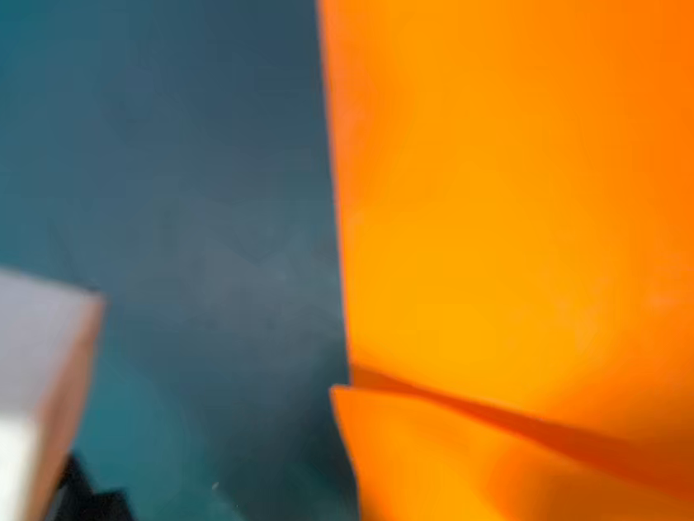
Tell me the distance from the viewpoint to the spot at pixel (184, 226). Roughly 0.200 m.
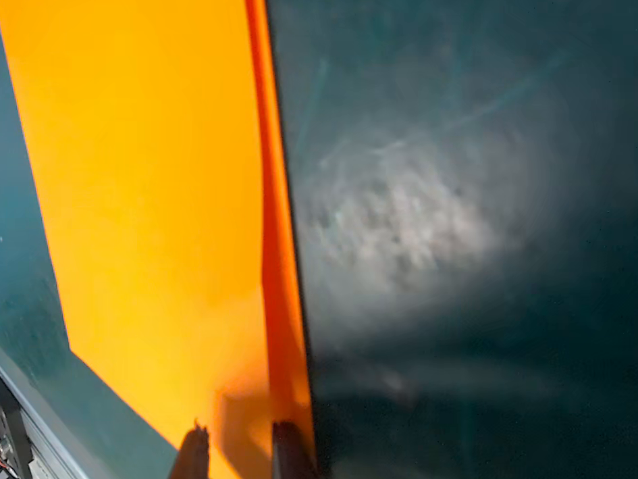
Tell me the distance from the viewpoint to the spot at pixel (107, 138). Roughly 0.102 m.
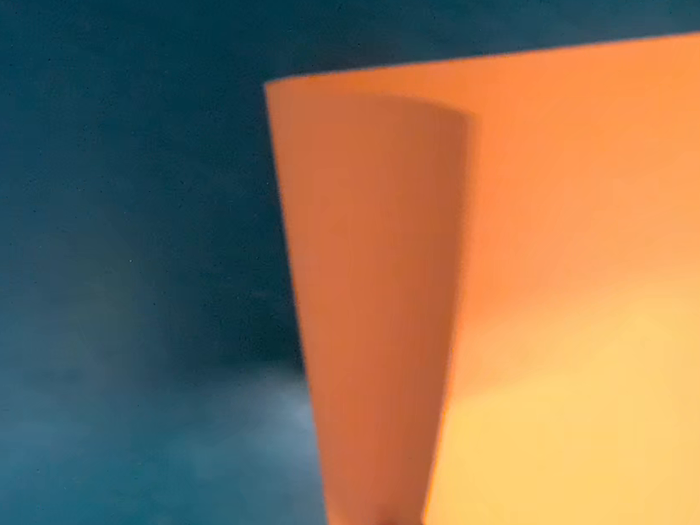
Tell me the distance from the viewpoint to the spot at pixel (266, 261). Roughly 0.101 m.
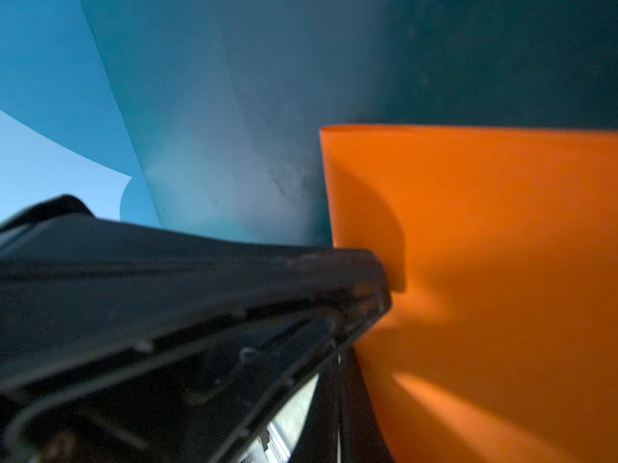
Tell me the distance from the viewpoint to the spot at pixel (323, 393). Roughly 0.074 m.
